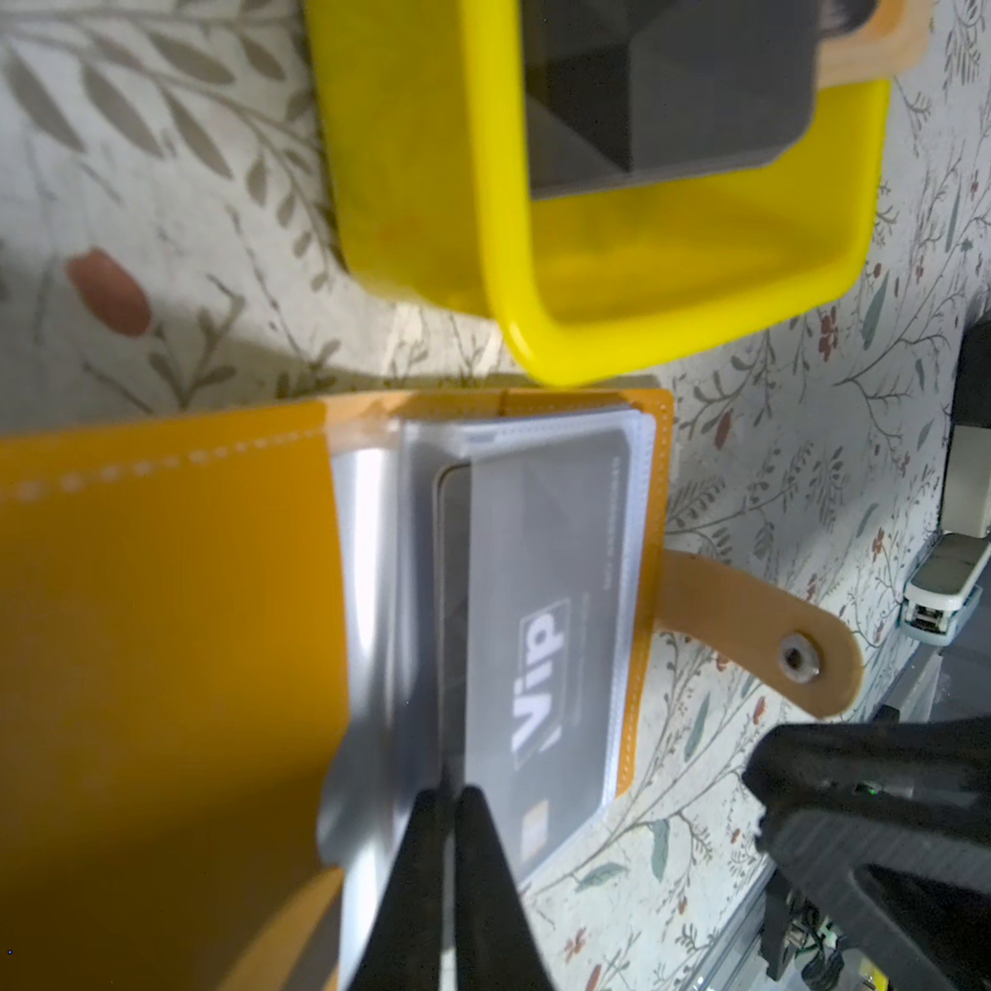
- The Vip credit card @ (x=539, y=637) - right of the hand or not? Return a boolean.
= True
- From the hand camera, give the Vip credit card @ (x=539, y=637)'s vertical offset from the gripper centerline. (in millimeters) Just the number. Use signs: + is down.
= -18
